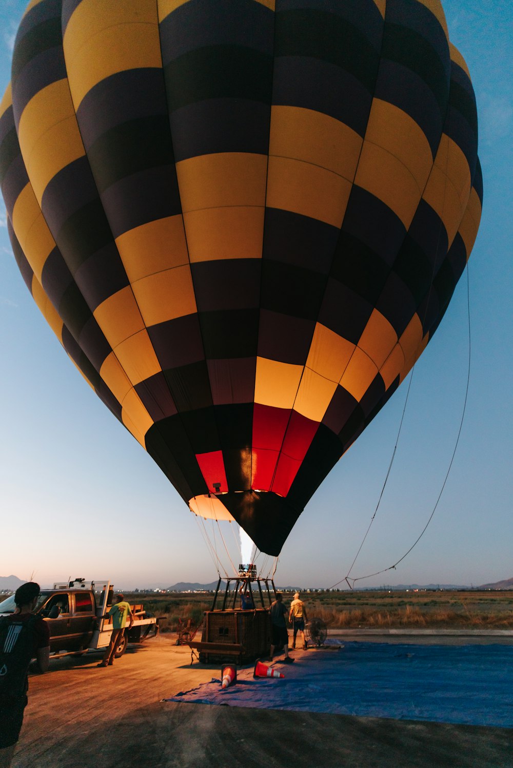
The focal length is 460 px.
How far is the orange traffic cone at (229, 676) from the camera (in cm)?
584.0
